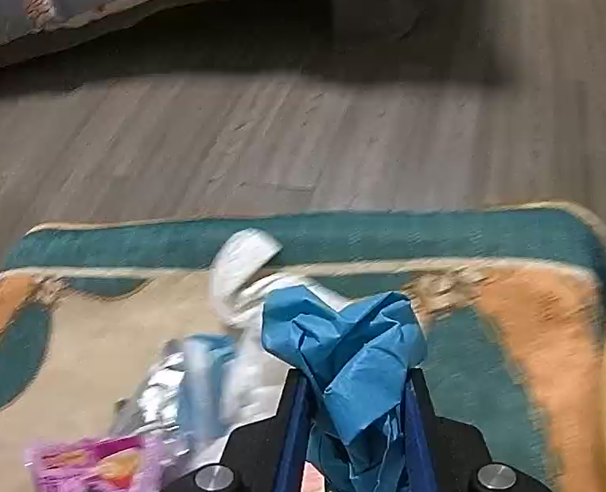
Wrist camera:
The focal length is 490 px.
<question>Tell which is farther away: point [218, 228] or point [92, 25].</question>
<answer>point [92, 25]</answer>
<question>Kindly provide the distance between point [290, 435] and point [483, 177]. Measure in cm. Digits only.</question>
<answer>61.3</answer>
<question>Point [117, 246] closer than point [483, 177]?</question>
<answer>yes</answer>
